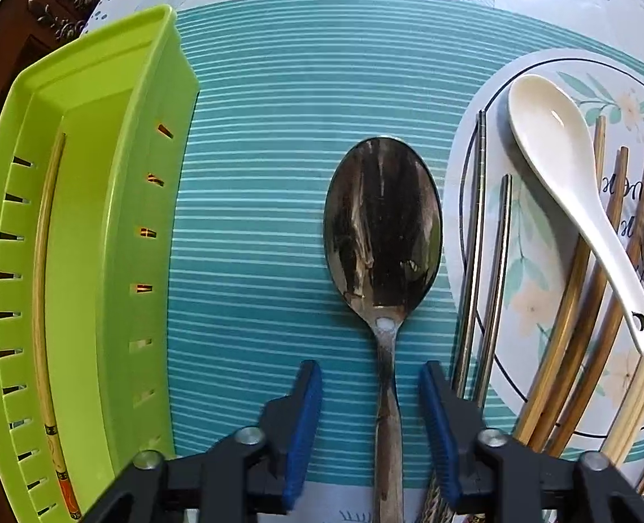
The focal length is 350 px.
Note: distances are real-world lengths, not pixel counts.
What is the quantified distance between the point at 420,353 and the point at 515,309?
0.141ft

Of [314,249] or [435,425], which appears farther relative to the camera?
[314,249]

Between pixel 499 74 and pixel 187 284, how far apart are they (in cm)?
16.7

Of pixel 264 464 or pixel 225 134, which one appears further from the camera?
pixel 225 134

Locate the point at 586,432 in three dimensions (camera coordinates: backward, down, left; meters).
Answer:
(-0.111, 0.079, -0.120)

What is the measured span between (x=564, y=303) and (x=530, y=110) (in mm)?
82

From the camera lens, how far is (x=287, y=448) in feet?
0.242

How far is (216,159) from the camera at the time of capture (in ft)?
0.465

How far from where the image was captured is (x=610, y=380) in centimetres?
11.1

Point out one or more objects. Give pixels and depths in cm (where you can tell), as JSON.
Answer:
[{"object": "green slotted tray", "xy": [103, 217]}, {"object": "large steel spoon", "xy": [384, 240], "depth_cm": 10.8}, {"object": "white ceramic spoon", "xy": [565, 173], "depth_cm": 11.3}]

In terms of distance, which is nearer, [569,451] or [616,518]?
[616,518]

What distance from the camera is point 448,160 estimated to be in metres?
0.129

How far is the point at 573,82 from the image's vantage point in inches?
4.76

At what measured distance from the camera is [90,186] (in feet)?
0.495

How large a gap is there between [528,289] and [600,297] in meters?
0.037

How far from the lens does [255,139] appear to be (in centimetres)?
14.0

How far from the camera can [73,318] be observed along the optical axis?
14.9 cm

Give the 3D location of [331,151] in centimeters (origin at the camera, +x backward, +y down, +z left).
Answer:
(-13.5, -4.4, -0.3)
